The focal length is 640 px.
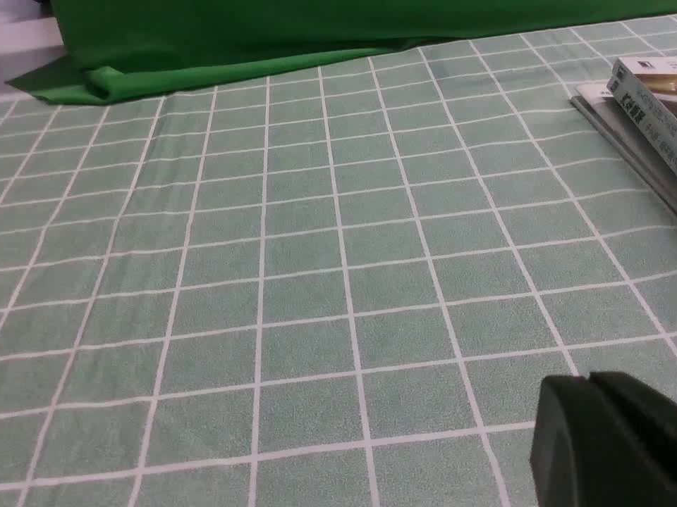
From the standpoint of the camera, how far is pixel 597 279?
34.1 cm

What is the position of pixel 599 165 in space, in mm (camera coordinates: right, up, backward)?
(175, 59, -427)

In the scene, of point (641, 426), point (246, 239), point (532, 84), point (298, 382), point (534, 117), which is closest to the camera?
point (641, 426)

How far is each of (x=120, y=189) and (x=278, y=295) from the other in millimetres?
193

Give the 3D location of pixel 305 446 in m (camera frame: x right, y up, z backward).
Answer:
(-0.015, -0.085, -0.280)

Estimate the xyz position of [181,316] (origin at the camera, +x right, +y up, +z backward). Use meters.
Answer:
(-0.089, -0.036, -0.360)

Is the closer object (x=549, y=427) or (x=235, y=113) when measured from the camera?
(x=549, y=427)

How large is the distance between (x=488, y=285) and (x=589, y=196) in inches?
4.17

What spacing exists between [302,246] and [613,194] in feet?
0.65

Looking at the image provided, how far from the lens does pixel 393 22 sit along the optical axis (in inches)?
24.36

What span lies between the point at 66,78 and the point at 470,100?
0.41 meters

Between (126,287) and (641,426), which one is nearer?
(641,426)

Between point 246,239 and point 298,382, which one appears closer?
point 298,382

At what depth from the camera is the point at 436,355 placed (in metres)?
0.31

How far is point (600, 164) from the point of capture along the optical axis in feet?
1.40

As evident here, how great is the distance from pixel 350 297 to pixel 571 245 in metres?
0.13

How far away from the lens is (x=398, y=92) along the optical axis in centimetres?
56.0

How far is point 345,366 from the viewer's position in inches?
12.37

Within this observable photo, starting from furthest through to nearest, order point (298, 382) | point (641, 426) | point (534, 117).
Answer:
point (534, 117) > point (298, 382) > point (641, 426)

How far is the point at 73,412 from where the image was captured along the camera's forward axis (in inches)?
12.34

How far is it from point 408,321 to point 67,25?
470 mm

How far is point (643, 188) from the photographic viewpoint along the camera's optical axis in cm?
40.1

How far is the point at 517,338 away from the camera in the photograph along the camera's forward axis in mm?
315
